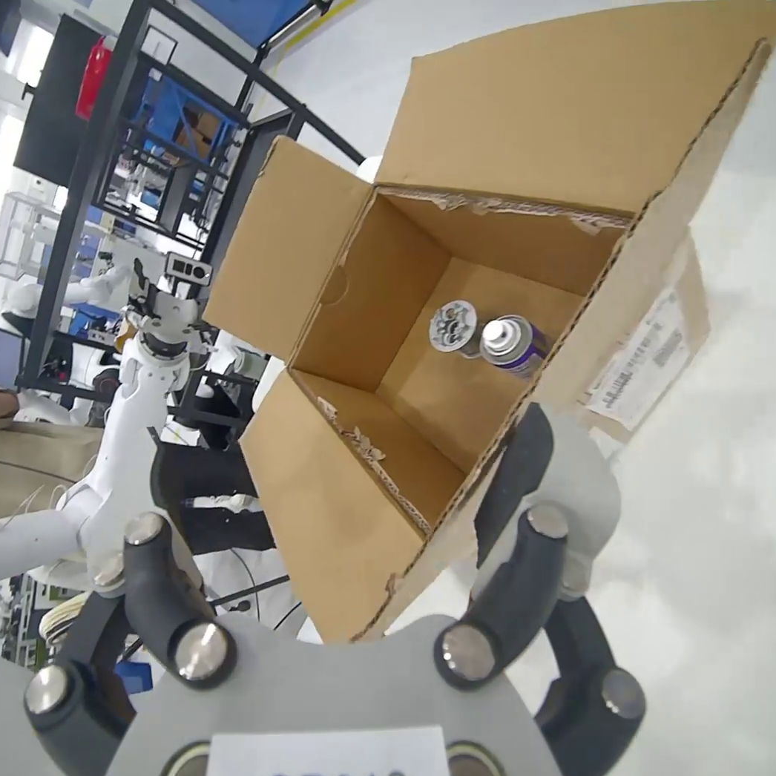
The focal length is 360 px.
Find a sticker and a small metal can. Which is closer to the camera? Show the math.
Sticker: pixel (387, 754), depth ≈ 4.8 cm
Small metal can: pixel (515, 346), depth ≈ 28.3 cm
Comparison: 4.8 < 28.3
Closer to the camera: sticker
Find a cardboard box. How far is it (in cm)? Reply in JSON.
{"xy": [559, 219], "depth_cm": 22.7}
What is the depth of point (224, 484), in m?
1.082
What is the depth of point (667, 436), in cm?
28.6
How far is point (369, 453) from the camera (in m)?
0.330
